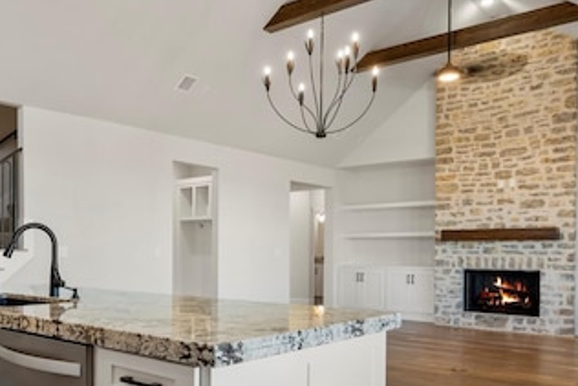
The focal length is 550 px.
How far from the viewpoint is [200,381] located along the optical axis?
1333mm

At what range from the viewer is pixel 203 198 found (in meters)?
8.19

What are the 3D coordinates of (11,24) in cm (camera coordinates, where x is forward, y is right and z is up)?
(461, -242, 148)

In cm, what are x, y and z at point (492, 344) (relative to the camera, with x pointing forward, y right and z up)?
(713, 236, -186)

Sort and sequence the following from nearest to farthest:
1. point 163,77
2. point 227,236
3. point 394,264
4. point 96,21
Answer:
point 96,21
point 163,77
point 227,236
point 394,264

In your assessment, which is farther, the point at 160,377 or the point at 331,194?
the point at 331,194

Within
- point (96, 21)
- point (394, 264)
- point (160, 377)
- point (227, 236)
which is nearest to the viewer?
point (160, 377)

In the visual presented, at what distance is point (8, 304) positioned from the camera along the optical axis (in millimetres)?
2438

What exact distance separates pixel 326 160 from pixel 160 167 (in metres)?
3.71

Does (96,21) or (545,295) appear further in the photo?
(545,295)

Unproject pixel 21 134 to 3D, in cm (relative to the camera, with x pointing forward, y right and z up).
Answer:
(549, -283, 64)

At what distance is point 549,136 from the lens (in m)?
8.38

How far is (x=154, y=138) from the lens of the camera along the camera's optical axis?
700 cm

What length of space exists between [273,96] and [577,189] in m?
4.14

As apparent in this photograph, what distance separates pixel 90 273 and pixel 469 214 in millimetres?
5598

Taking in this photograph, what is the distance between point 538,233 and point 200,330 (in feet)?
24.6

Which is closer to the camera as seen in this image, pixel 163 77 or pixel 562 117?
pixel 163 77

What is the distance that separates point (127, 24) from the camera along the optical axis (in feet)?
17.2

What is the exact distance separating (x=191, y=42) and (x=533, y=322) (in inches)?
232

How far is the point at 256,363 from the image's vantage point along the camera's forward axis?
1498 mm

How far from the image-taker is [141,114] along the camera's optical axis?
21.5ft

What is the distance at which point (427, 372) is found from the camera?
17.5ft

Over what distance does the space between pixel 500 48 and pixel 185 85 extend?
4820 mm
